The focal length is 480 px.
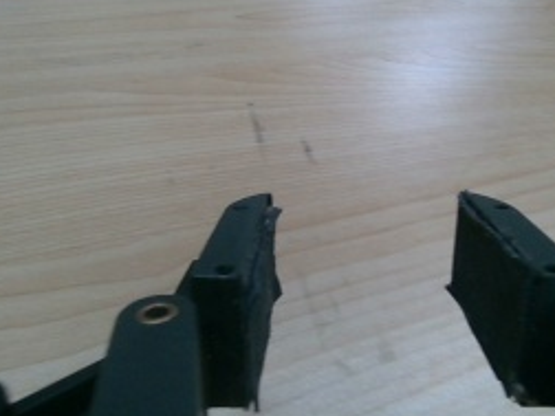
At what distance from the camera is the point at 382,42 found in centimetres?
28.4

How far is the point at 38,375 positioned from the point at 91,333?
0.063 feet

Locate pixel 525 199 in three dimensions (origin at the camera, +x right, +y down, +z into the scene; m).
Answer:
(0.114, -0.004, 0.211)

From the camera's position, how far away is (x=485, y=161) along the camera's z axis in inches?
8.86

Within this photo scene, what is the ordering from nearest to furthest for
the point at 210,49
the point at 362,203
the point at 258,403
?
the point at 258,403, the point at 362,203, the point at 210,49

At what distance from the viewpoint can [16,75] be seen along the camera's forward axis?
24.9cm

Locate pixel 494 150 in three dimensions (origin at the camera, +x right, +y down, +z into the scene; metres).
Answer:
(0.108, -0.029, 0.230)

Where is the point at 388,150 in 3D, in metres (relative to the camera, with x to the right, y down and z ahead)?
(0.054, -0.028, 0.227)

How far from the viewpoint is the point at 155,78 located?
0.832ft

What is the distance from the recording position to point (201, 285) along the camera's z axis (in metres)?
0.075

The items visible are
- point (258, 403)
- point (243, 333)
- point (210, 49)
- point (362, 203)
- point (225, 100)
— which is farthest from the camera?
point (210, 49)

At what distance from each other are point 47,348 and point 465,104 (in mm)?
224

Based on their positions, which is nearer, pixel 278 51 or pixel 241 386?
pixel 241 386

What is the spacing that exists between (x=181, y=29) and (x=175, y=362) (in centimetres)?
25.7

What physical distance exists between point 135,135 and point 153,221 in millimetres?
51

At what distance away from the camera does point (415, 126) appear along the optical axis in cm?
23.8

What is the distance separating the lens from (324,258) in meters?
0.189

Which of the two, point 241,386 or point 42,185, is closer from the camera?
point 241,386

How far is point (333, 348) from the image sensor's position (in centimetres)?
16.6

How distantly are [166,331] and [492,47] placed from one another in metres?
0.291

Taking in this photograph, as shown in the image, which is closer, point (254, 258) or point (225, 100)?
point (254, 258)

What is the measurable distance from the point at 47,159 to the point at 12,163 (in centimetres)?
1.4

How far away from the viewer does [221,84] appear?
25.2cm
